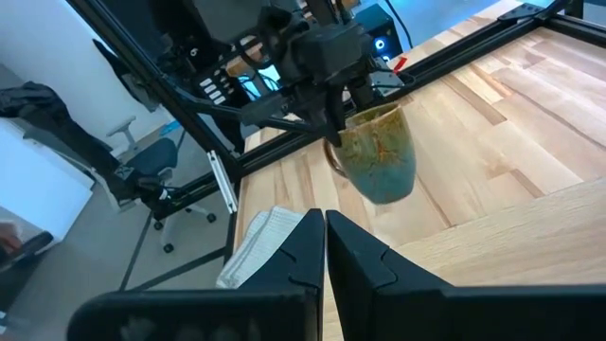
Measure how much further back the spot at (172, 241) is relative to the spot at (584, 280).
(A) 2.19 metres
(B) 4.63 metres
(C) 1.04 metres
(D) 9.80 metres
(A)

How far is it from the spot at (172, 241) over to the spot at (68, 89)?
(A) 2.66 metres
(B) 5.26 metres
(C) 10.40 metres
(A)

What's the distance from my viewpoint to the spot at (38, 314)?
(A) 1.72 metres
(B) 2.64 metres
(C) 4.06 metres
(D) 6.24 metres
(B)

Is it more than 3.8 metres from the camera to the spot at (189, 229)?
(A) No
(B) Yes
(A)

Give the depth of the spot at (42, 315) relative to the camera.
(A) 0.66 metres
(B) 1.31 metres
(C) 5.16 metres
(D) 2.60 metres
(D)

